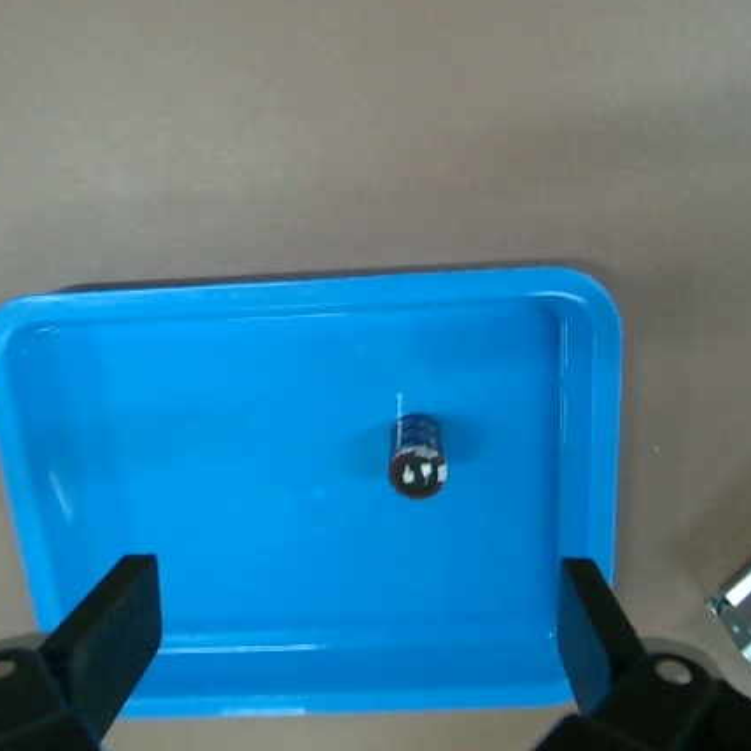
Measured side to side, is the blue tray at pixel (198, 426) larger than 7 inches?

Yes.

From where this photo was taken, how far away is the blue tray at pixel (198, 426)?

0.385 metres.

